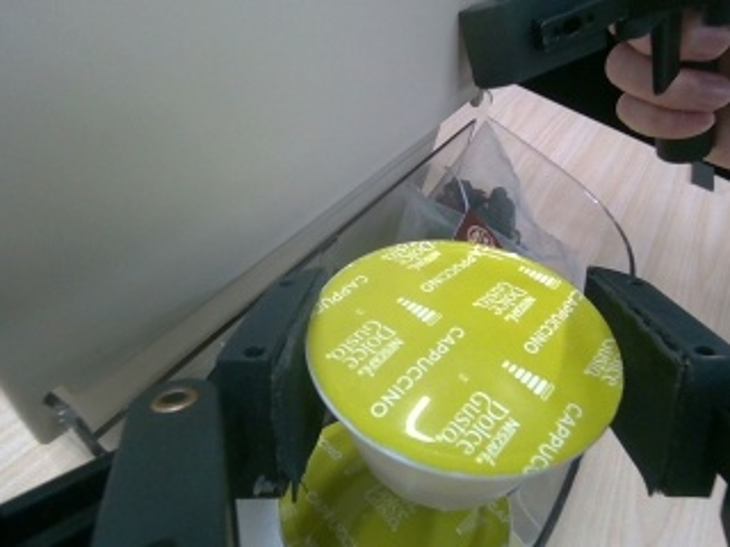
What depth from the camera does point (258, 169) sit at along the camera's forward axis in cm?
9.9

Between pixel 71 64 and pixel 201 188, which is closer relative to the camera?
pixel 71 64

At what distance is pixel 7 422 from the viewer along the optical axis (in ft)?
0.66

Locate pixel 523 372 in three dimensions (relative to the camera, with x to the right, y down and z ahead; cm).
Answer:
(2.2, 1.4, 6.8)

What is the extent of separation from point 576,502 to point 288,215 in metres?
0.18

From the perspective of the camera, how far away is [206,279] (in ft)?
0.32

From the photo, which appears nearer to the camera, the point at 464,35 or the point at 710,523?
the point at 464,35

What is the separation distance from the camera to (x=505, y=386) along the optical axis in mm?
66

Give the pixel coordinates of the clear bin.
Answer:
(562, 217)

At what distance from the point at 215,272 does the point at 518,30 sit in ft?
0.34

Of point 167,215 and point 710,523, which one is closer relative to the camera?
point 167,215

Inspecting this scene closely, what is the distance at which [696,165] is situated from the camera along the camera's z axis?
41.2 centimetres

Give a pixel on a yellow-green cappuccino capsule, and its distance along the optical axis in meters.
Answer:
(459, 340), 0.071 meters

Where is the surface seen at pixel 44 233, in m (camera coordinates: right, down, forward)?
(-0.042, -0.005, 0.069)

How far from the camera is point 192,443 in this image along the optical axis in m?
0.06

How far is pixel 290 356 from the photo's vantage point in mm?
72

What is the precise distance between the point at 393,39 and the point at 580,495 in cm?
19.7

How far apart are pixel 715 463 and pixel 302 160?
0.09m

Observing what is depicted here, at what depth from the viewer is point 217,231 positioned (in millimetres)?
96
